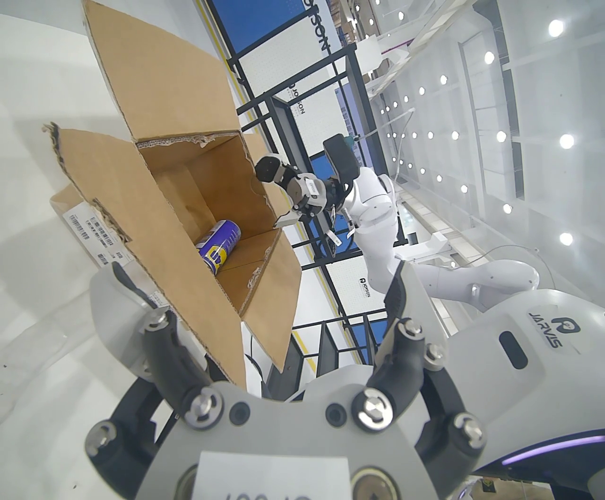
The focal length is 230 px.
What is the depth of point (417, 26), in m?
3.455
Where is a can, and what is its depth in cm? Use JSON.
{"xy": [221, 238], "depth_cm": 46.0}
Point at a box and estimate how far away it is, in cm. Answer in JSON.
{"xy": [156, 71], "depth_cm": 24.1}
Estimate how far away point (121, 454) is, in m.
0.060
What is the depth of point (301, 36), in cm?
240.5
